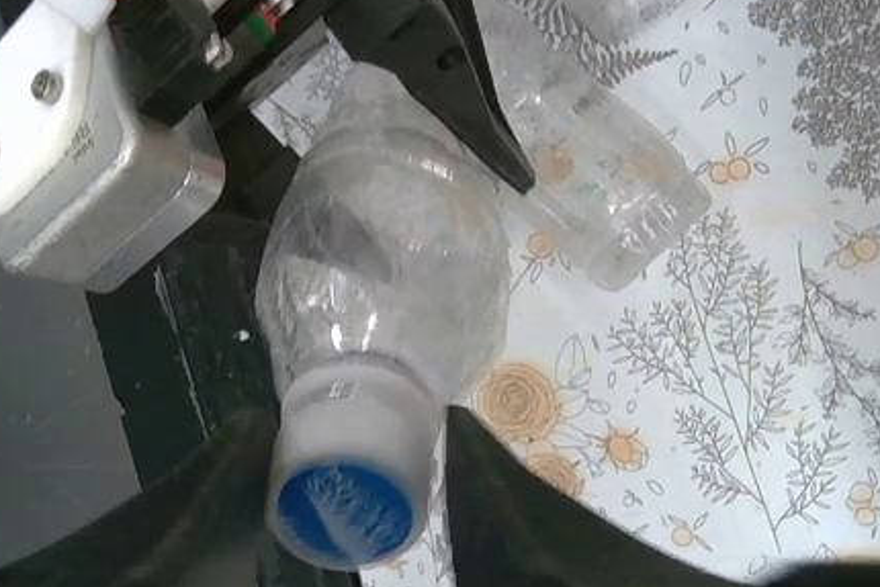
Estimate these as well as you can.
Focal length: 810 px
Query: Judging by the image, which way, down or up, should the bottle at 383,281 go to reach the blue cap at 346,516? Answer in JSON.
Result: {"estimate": "down"}
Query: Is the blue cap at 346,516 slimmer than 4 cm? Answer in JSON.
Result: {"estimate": true}
